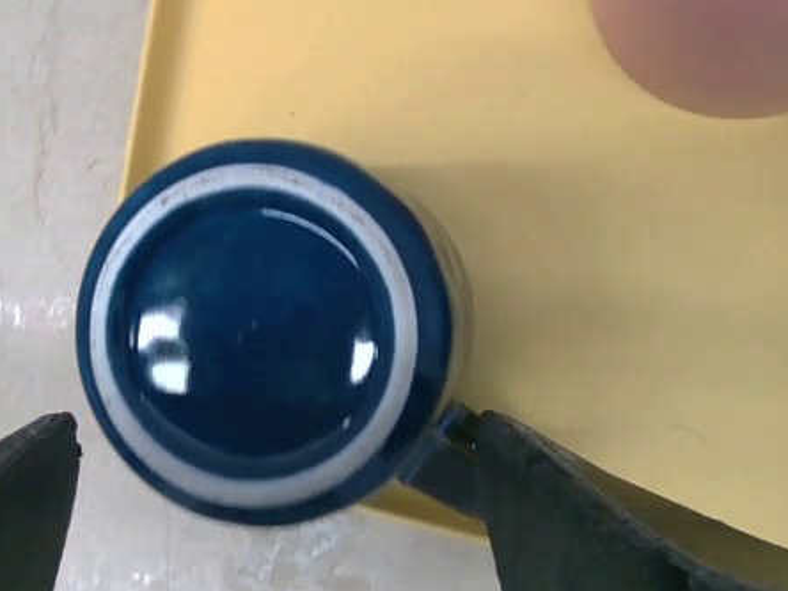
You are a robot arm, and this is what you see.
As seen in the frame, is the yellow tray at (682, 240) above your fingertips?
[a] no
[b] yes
[b] yes

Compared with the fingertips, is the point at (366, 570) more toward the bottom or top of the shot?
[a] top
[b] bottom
[b] bottom

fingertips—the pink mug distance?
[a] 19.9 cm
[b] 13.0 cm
[b] 13.0 cm

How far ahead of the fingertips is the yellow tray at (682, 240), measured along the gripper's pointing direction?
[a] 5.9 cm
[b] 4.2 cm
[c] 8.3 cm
[c] 8.3 cm

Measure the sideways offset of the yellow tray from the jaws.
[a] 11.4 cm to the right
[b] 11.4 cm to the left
[a] 11.4 cm to the right

